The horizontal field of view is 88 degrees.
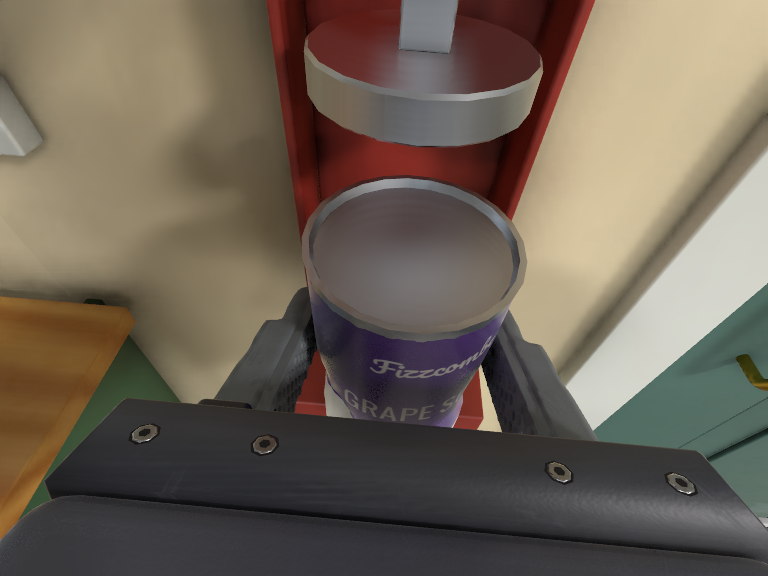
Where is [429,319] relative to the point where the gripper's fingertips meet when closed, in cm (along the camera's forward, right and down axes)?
(-6.3, 0.5, -0.4)

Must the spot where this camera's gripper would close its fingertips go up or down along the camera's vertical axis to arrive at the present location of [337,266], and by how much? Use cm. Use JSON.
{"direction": "up", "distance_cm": 1.8}

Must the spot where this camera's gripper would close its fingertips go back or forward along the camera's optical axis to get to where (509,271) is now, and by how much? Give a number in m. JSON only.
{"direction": "back", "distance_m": 0.051}

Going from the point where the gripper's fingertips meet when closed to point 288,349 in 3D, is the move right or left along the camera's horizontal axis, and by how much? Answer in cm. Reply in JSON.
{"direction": "left", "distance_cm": 3.5}

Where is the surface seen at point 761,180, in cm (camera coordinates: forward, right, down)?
(20.1, 19.2, -5.5)

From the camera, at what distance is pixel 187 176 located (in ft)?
0.79

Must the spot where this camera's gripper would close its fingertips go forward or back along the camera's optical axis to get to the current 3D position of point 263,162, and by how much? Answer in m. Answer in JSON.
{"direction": "forward", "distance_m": 0.068}

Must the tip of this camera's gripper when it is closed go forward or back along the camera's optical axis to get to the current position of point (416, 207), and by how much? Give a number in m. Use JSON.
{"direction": "back", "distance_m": 0.033}

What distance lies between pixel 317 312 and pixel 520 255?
0.06 metres

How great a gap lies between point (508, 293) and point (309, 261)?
54 mm

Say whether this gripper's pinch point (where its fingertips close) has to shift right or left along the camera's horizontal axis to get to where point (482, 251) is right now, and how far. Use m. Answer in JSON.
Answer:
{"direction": "right", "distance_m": 0.022}

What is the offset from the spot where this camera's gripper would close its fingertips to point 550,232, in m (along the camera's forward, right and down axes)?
(0.092, 0.101, -0.048)

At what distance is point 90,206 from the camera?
26.6 cm

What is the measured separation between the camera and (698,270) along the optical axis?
250 millimetres

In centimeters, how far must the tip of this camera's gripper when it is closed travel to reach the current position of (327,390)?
5.0

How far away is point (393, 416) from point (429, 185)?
7.9cm

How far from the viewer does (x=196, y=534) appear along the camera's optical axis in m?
0.05

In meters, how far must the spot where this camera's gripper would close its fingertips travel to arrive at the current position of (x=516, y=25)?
0.13

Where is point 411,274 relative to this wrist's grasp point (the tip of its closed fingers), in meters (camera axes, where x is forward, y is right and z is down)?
(-0.053, 0.001, -0.016)

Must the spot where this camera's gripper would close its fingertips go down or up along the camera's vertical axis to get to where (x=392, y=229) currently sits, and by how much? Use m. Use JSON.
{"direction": "up", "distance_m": 0.030}
